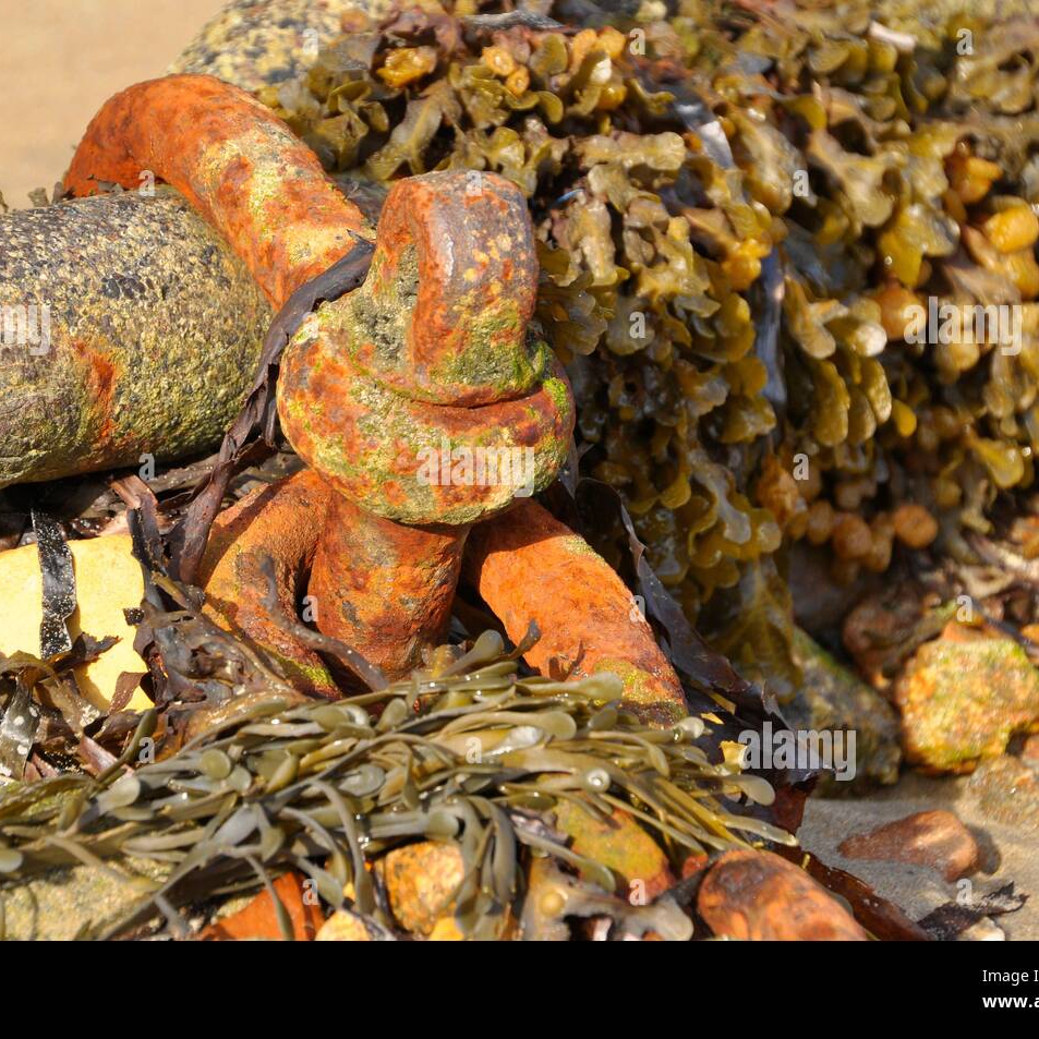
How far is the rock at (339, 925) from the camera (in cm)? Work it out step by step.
Edge pixels: (315, 935), (371, 935)
True size: about 7.1 cm
Size in the image = 371 - 315 = 56 px
Focal length: about 1270 px
Depth = focal length * true size / size in the image = 1270 * 7.1 / 56 = 161.0 cm
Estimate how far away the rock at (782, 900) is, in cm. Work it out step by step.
Edge pixels: (697, 914), (852, 914)
True size: about 18.9 cm
Size in the image = 852 - 697 = 155 px
Depth = focal length * true size / size in the image = 1270 * 18.9 / 155 = 154.9 cm
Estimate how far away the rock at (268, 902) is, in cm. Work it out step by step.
Edge pixels: (204, 927), (320, 927)
True size: about 15.4 cm
Size in the image = 320 - 204 = 116 px
Depth = focal length * true size / size in the image = 1270 * 15.4 / 116 = 168.6 cm
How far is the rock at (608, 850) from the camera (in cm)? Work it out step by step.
Edge pixels: (562, 801), (664, 891)
True size: about 18.3 cm
Size in the image = sqrt((664 - 562)^2 + (891 - 801)^2) = 136 px
Depth = focal length * true size / size in the image = 1270 * 18.3 / 136 = 170.9 cm
